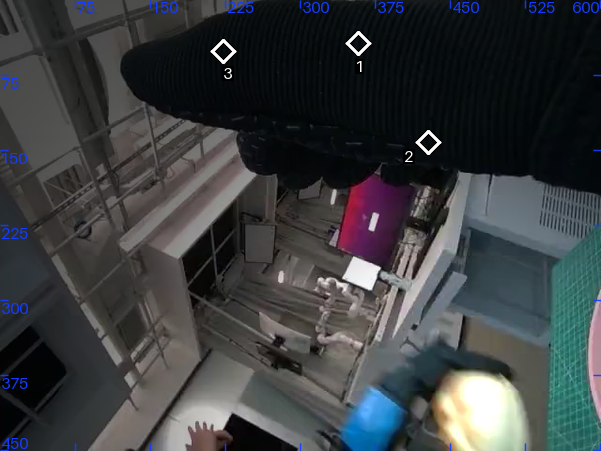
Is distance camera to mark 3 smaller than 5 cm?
no
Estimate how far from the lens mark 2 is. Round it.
7 cm
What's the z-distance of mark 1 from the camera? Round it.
6 cm
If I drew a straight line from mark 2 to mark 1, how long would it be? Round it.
2 cm
